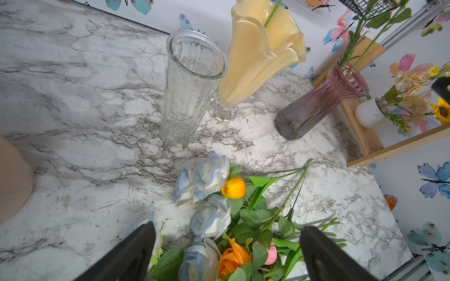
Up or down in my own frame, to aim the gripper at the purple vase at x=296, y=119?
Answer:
down
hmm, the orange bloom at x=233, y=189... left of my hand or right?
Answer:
right
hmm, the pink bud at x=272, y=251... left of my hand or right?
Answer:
right
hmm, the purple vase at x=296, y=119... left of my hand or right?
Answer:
right
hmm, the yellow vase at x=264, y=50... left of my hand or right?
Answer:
right
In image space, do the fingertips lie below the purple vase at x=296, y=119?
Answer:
yes
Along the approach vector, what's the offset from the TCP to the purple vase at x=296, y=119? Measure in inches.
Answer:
13.5 inches
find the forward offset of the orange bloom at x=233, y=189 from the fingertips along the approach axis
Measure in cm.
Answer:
12.8 centimetres
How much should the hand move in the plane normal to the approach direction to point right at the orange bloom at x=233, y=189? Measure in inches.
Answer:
right 0.4 inches, down 3.3 inches
